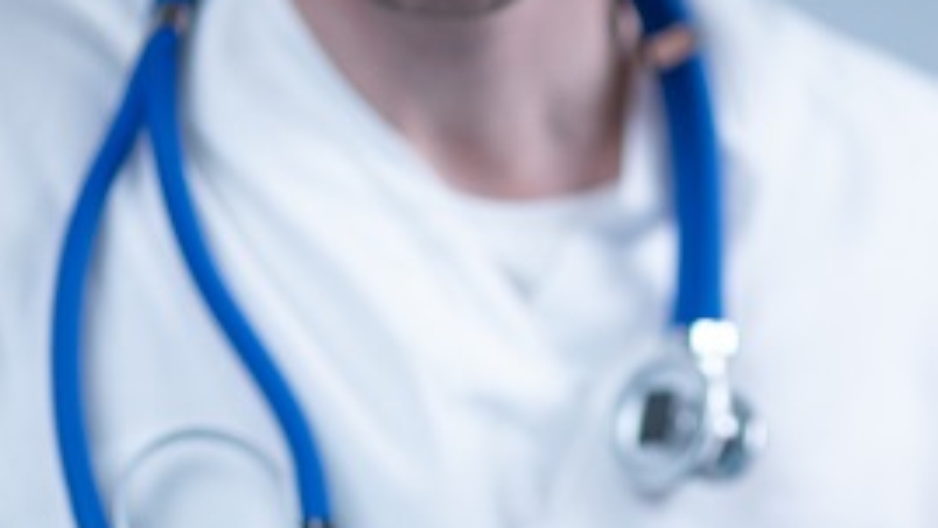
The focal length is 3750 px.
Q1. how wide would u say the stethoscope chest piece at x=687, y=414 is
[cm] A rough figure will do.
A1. roughly 5 centimeters

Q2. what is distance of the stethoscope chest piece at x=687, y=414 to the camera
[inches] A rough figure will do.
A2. Roughly 49 inches.

